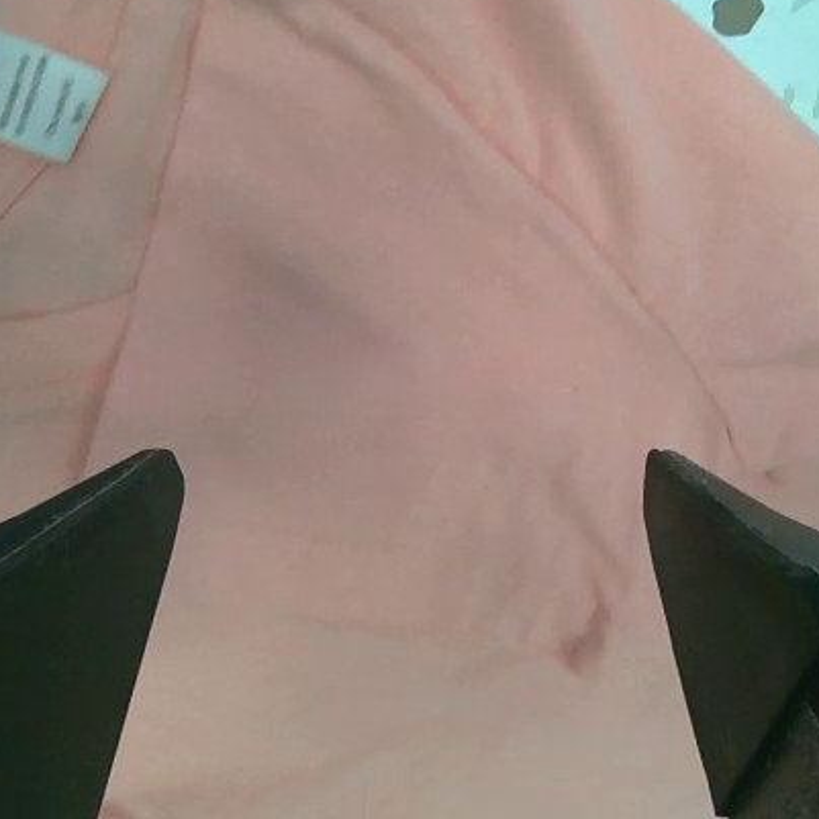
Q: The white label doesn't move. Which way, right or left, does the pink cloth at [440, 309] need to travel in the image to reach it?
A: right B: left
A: B
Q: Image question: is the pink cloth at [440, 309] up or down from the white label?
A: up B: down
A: B
